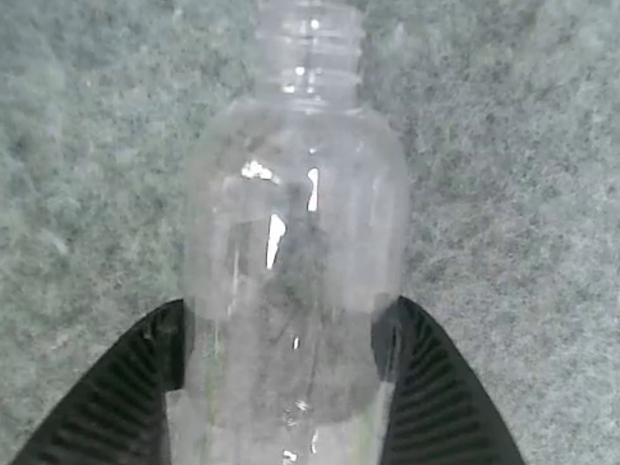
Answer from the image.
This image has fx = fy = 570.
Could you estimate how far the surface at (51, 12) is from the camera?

about 4.8 inches

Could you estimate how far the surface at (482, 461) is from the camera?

about 3.4 inches

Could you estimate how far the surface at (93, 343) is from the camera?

about 5.6 inches

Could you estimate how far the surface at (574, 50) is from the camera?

about 5.7 inches

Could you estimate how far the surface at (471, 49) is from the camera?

about 5.5 inches

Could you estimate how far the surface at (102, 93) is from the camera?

about 5.0 inches

